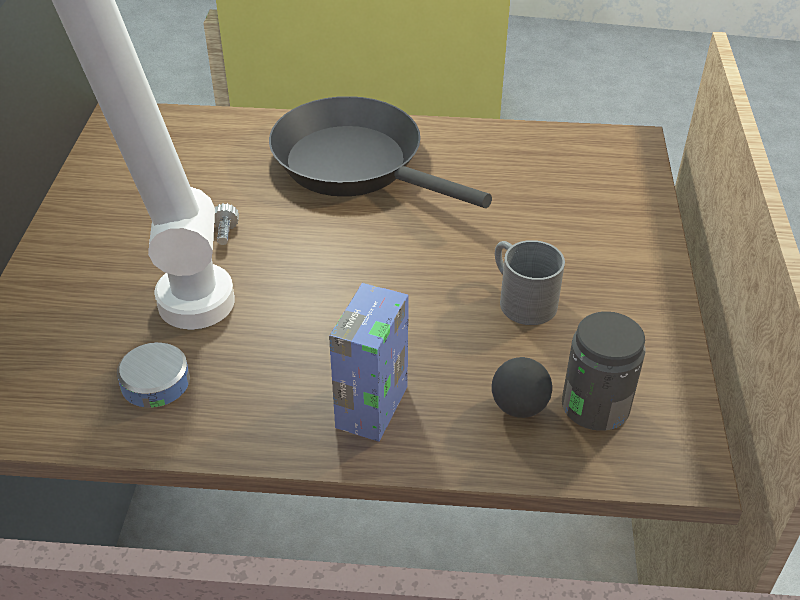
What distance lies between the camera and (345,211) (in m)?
1.477

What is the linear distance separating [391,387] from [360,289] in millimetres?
124

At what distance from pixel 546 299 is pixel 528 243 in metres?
0.082

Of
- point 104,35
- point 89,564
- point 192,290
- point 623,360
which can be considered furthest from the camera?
point 192,290

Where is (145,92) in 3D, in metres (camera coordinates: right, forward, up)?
(-0.284, 1.085, 0.231)

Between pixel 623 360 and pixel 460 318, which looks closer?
pixel 623 360

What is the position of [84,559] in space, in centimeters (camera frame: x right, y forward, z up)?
(-20.9, 64.6, -17.2)

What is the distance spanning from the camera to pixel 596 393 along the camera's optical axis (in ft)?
3.678

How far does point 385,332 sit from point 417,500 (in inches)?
8.17

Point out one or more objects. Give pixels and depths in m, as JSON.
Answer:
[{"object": "bolt", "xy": [225, 221], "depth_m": 1.417}, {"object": "box", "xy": [369, 360], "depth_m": 1.065}]

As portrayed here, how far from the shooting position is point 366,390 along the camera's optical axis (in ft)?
3.614

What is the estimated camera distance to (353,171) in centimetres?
154.4

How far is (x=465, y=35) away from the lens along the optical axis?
2545 millimetres

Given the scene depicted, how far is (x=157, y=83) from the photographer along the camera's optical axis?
3176mm

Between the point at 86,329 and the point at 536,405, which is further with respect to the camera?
the point at 86,329

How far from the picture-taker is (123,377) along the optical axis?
1184 mm

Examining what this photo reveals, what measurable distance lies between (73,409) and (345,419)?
1.109ft

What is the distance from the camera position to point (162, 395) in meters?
1.180
